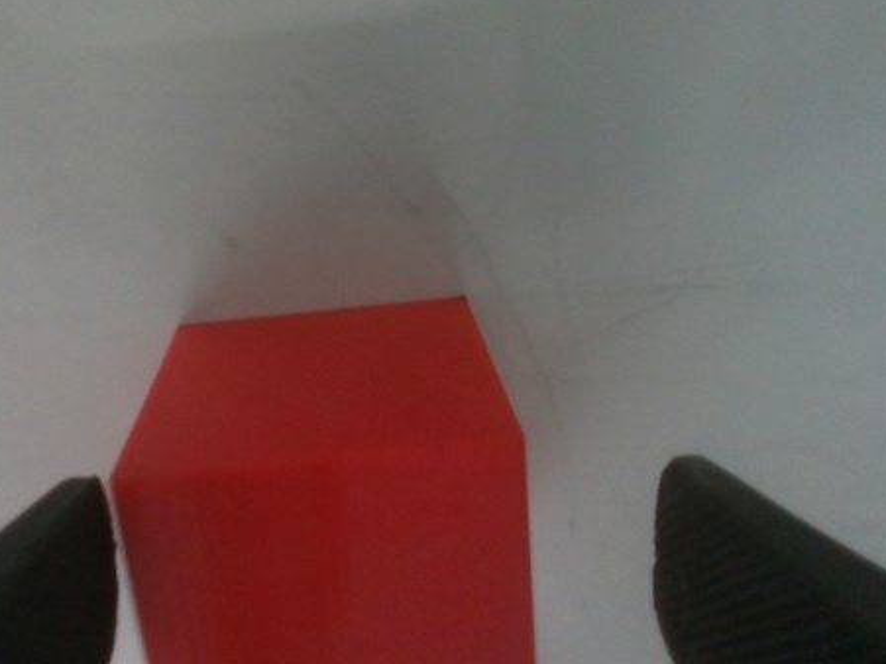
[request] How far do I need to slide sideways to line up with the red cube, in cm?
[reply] 1.0 cm to the left
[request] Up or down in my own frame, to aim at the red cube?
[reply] Up
